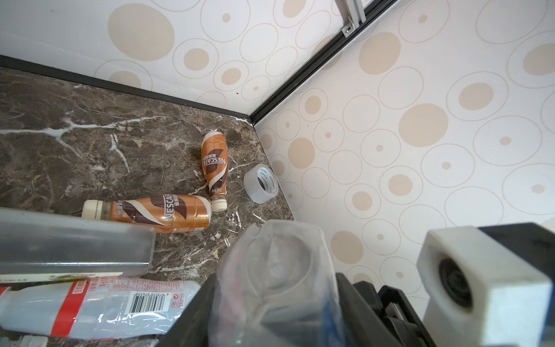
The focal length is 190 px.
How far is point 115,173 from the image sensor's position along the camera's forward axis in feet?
1.018

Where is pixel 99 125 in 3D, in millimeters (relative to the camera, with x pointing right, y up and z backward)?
(-293, 75, -321)

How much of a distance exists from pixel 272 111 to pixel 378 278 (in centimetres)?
63.8

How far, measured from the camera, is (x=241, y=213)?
481mm

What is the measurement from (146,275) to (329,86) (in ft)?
2.099

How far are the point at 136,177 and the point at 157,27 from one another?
25.8cm

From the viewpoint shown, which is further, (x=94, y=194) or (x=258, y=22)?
(x=258, y=22)

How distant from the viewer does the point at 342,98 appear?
60.8 cm

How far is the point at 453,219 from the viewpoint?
1.627ft

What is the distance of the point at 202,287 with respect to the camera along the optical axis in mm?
80

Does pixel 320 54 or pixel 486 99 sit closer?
pixel 486 99

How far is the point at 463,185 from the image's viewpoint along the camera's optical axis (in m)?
0.479

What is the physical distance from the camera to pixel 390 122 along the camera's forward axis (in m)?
0.547

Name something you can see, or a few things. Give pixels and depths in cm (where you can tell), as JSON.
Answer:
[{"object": "blue label", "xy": [328, 331], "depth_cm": 7.0}, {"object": "clear tape roll", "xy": [261, 183]}]

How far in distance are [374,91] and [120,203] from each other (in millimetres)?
636

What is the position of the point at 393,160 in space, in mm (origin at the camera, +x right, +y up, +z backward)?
(336, 33, -553)

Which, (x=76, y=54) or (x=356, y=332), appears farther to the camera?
(x=76, y=54)

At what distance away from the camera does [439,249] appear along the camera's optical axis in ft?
0.293
